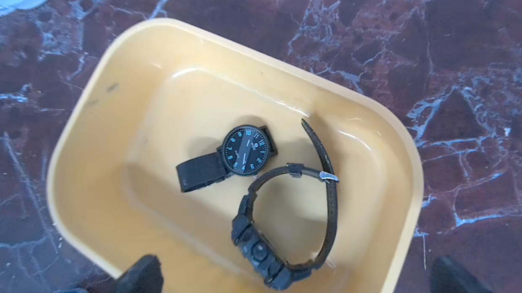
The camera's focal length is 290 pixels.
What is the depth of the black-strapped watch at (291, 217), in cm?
19.0
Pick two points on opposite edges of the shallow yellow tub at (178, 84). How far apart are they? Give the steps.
Physical size: about 24.8 cm
Edge pixels: (63, 131), (400, 267)
Apparent size = sqrt((400 - 63)^2 + (267 - 131)^2) = 363 px
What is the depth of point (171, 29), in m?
0.220
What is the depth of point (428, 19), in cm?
24.8
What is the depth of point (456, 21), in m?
0.244
